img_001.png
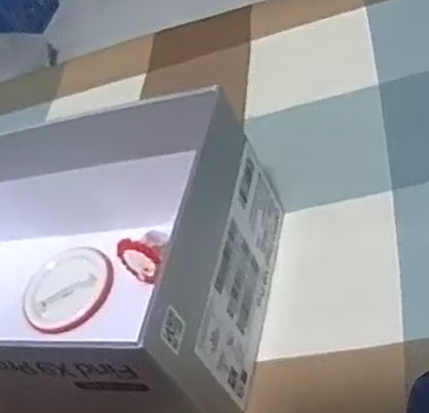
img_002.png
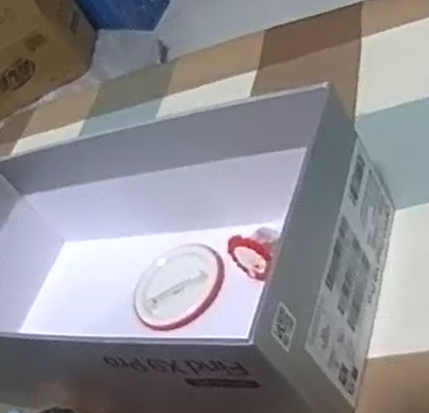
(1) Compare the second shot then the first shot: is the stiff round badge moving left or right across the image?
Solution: left
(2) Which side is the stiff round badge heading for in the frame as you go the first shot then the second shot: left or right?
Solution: right
